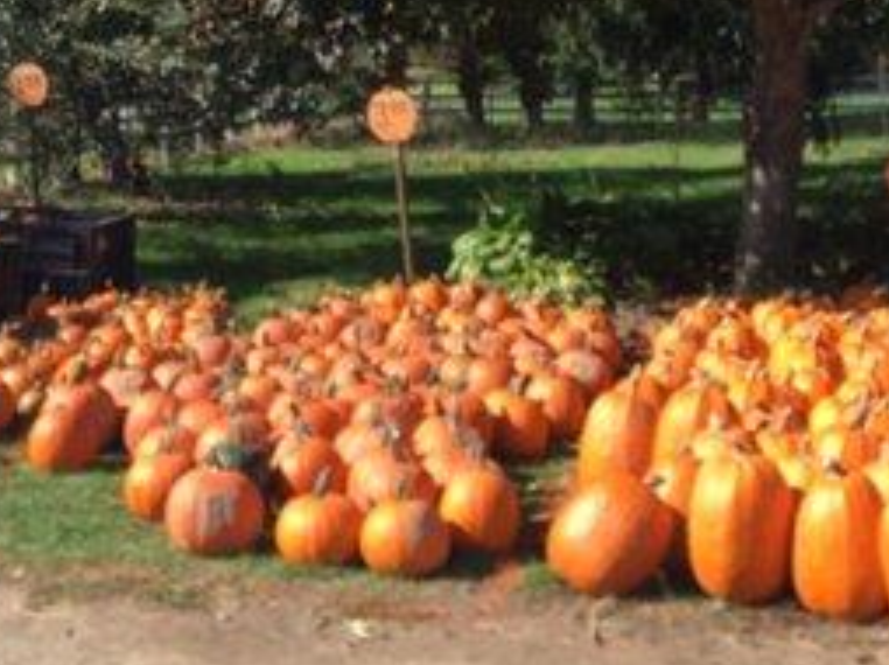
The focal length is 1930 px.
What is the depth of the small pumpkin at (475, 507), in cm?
607.8
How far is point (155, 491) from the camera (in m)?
6.629
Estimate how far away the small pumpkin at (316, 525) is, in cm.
604.7
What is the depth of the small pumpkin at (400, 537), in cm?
589.5
